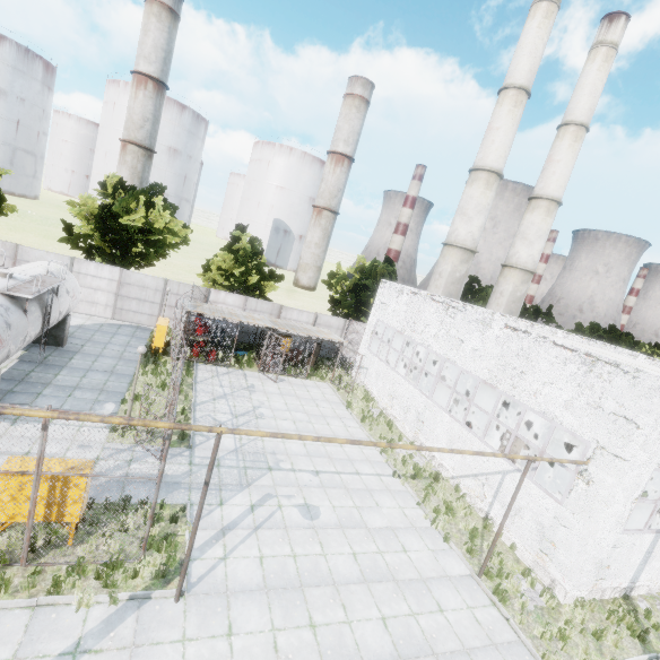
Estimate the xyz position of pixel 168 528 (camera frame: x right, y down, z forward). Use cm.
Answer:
(-462, 566, 1039)

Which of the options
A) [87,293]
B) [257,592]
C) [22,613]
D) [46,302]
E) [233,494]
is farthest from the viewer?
[87,293]

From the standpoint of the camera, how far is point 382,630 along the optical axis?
9469 mm

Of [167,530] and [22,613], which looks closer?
[22,613]

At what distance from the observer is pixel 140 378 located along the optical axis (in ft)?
60.2

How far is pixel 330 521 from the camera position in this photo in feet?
41.2

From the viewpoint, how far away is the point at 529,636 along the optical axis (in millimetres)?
10643

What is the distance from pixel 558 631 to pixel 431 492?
577 centimetres

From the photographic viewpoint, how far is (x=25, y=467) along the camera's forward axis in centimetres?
828

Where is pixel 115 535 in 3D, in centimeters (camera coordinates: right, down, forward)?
(-573, 547, 968)

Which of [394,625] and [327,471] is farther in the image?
[327,471]

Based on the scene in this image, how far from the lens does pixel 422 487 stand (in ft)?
53.8

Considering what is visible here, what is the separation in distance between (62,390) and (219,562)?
10.7m

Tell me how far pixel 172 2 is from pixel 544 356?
75.9 metres

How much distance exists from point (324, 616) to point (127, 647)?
450 centimetres

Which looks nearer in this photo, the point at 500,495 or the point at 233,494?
the point at 233,494

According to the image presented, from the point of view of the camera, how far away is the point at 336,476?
50.1 feet

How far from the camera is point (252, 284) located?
2898cm

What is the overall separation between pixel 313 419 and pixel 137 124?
63.8m

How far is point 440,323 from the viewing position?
20252 millimetres

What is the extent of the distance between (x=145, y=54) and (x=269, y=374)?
6319cm

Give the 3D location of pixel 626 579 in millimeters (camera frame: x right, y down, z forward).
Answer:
(10427, 8757, 13209)

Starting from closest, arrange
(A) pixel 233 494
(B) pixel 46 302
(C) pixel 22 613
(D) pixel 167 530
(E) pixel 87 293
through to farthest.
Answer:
1. (C) pixel 22 613
2. (D) pixel 167 530
3. (A) pixel 233 494
4. (B) pixel 46 302
5. (E) pixel 87 293
